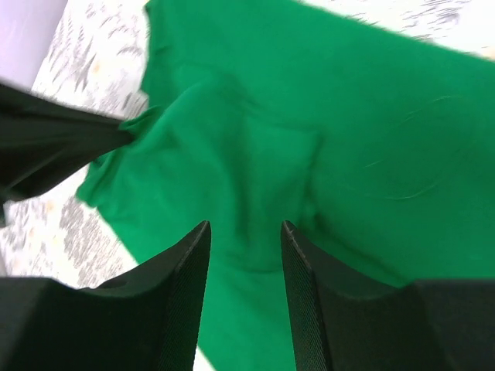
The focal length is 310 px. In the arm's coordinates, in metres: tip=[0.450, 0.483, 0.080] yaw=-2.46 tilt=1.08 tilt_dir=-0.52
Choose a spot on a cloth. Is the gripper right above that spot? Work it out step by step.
Cloth: pixel (353, 134)
Going straight down, the gripper lands at: (290, 225)
Error right in the picture ≈ 0.042 m
Error up in the picture ≈ 0.051 m
Picture right, in the arm's axes = (cos(yaw), sin(yaw)) = (cos(-2.46), sin(-2.46)) = (-0.777, -0.630)
Picture up, in the arm's axes = (-sin(yaw), cos(yaw)) = (0.630, -0.777)
Move = error right × picture right + error up × picture up = 0.042 × (-0.777, -0.630) + 0.051 × (0.630, -0.777) = (-0.001, -0.066) m
Target = tip + move = (0.450, 0.483) + (-0.001, -0.066) = (0.449, 0.417) m
Distance to move = √((-0.001)² + (-0.066)²) = 0.066 m
Lined up (within 0.02 m)? 0.066 ≥ 0.02, so no
